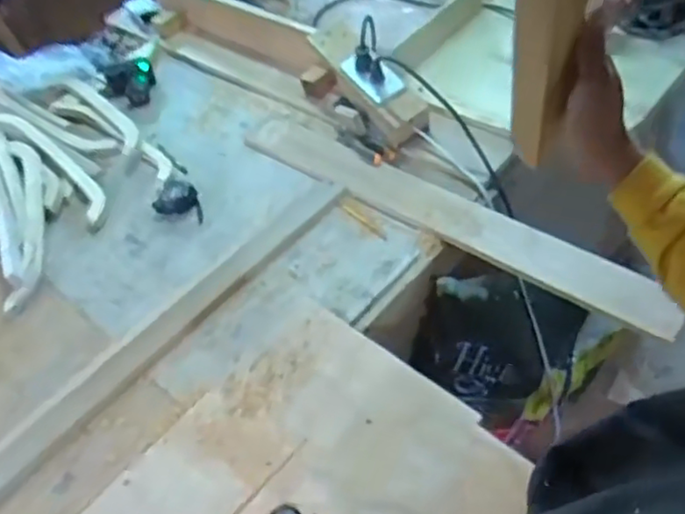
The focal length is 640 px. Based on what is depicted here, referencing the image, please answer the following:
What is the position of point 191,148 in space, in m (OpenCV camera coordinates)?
(-0.278, -0.207, 1.327)

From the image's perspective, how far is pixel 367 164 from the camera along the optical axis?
1171mm

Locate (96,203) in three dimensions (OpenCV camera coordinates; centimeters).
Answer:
(-42.6, -9.1, 125.1)

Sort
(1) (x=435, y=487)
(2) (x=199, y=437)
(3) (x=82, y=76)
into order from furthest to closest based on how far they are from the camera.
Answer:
1. (3) (x=82, y=76)
2. (2) (x=199, y=437)
3. (1) (x=435, y=487)

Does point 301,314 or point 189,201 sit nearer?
point 301,314

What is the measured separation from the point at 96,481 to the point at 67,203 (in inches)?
22.61

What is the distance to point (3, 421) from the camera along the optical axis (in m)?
1.020

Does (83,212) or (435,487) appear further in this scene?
(83,212)

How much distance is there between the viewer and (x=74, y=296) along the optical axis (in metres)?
1.154

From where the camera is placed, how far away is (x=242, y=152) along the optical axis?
1290 millimetres

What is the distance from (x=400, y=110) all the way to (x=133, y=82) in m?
0.624

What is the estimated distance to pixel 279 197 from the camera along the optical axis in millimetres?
1197

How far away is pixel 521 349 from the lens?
1.144 m

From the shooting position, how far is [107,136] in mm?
1393

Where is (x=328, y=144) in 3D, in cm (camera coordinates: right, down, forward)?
(-1.4, -21.2, 125.2)

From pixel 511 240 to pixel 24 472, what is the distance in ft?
2.511

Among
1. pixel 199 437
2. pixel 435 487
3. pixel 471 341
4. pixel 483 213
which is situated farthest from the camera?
pixel 471 341

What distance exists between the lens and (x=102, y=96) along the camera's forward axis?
145.2 cm

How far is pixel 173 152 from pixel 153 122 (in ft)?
0.366

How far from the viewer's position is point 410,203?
1.105 meters

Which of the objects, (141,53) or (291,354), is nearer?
(291,354)

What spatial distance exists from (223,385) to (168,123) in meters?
0.659

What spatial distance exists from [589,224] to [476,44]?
45.3cm
